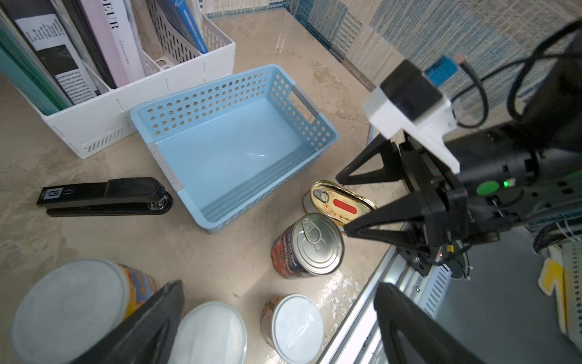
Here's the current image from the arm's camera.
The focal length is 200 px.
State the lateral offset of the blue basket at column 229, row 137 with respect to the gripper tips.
10.6 centimetres left
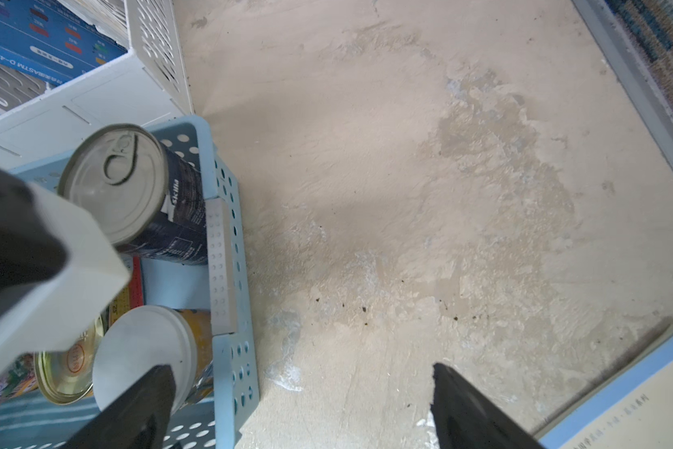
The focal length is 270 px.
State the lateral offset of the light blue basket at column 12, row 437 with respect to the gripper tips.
26.8 centimetres left
